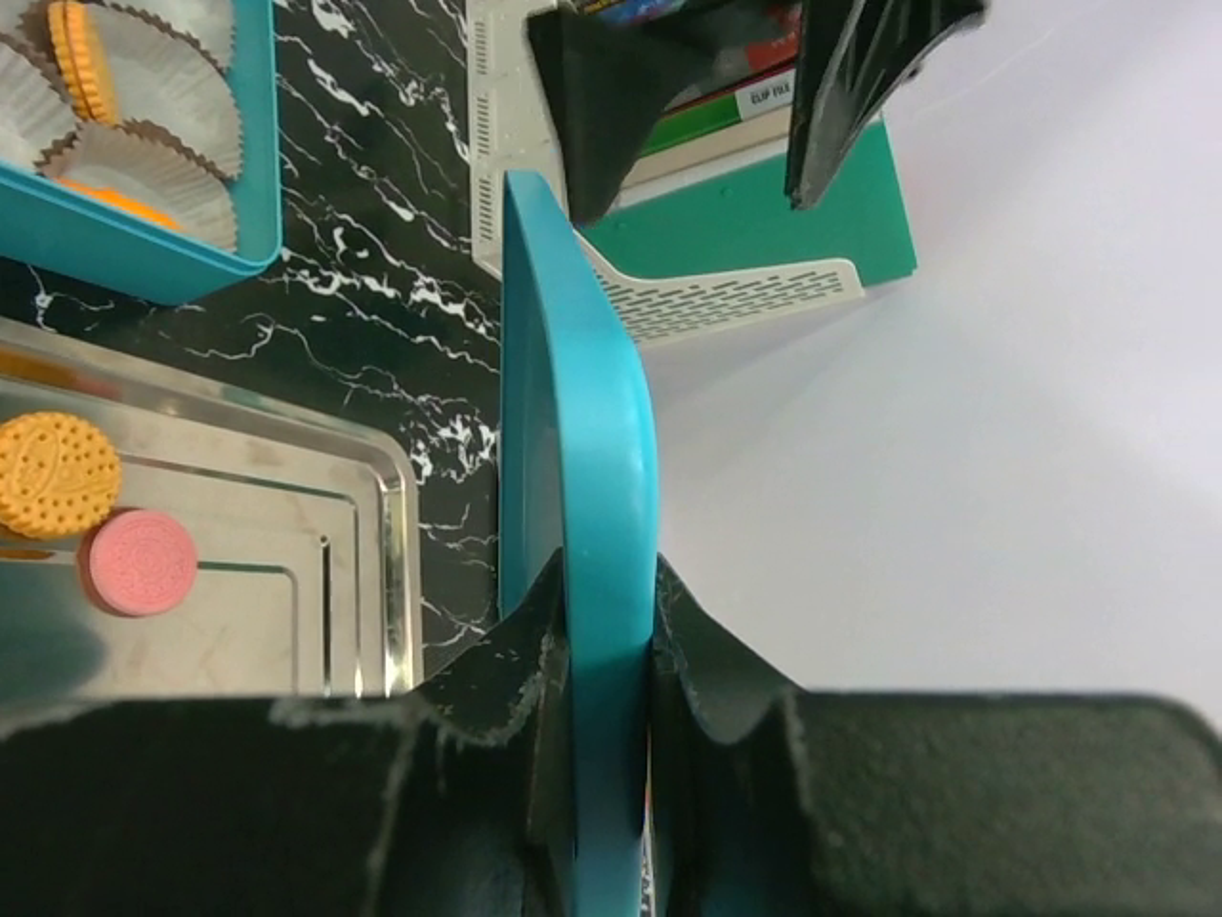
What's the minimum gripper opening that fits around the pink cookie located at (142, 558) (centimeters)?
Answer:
4.3 cm.
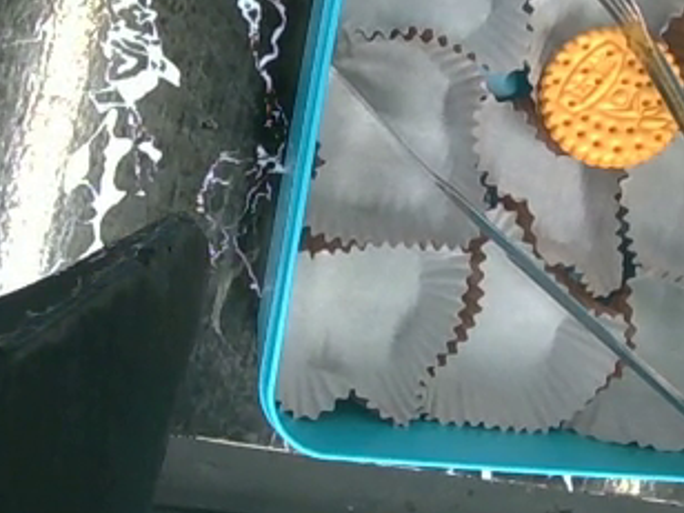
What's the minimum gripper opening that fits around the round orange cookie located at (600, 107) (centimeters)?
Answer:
3.8 cm.
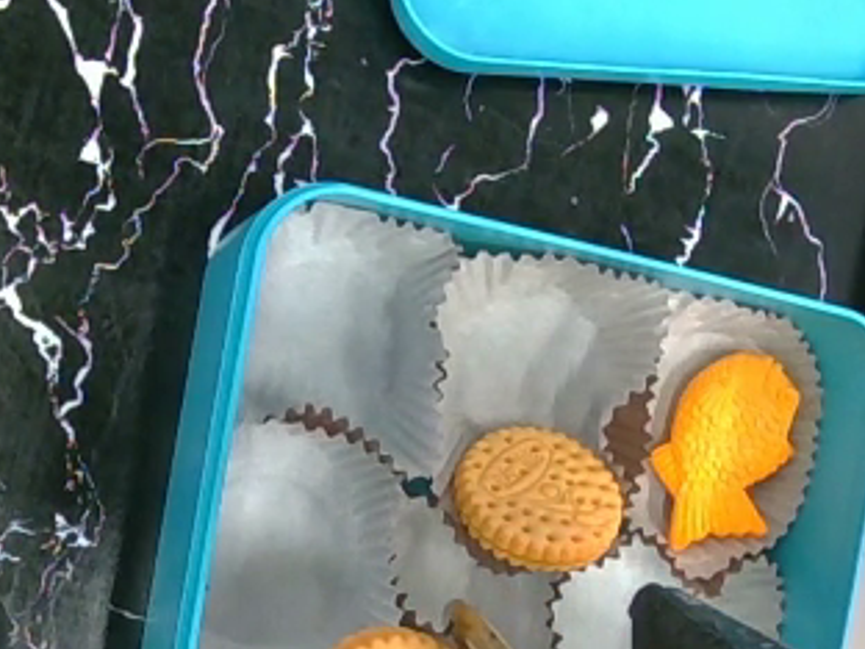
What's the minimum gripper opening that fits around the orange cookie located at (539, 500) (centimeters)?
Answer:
4.7 cm.
